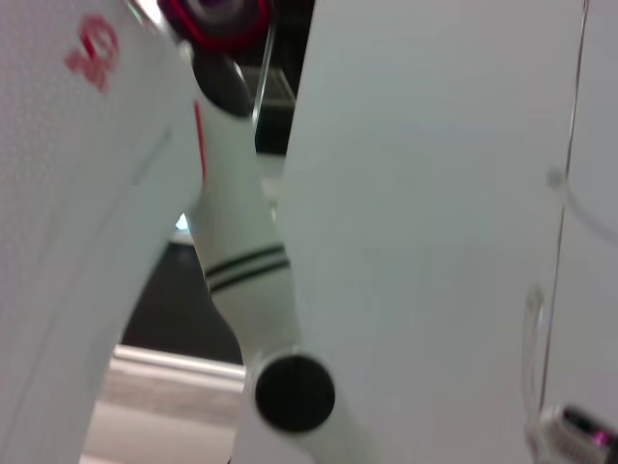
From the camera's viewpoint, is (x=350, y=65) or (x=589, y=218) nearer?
(x=589, y=218)

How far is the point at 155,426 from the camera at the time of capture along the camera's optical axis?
15.505ft

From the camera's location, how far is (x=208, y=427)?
4.853 m

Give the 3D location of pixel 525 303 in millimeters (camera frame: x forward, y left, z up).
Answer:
(755, -269, -89)

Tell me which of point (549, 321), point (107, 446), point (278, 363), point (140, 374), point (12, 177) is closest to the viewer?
point (12, 177)

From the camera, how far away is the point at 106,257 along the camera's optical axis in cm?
29.5

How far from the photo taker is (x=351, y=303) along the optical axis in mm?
799

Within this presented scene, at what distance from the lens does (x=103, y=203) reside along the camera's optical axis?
0.283 m

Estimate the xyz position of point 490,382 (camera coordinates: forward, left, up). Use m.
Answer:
(0.747, -0.221, -0.188)

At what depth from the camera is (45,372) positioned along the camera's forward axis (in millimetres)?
263

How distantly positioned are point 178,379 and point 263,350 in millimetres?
5517

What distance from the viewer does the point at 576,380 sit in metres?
0.726

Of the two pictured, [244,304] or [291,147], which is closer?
[244,304]

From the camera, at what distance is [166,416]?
4.978m

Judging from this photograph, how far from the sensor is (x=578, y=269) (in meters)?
0.750

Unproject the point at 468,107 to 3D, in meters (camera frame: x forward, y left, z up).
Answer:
(0.826, -0.215, 0.177)

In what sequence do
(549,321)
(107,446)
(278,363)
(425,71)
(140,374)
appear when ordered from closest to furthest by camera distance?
(278,363) < (549,321) < (425,71) < (107,446) < (140,374)

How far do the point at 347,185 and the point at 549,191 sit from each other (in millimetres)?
271

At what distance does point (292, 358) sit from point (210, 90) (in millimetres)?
202

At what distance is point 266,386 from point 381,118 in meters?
0.528

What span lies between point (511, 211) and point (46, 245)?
0.654m

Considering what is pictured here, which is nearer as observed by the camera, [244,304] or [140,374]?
[244,304]

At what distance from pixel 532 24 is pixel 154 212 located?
0.692m
